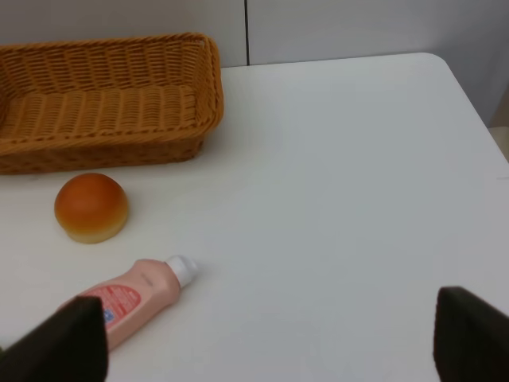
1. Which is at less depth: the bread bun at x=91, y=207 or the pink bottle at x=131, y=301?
The pink bottle
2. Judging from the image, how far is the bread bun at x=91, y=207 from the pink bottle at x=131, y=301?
~11.0 centimeters
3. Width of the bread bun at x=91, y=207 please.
~6.5 centimeters
